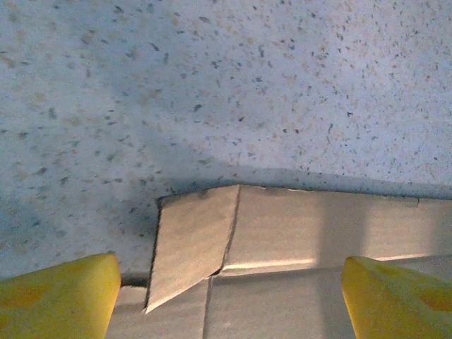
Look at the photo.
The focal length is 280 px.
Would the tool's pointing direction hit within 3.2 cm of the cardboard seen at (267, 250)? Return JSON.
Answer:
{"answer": false}
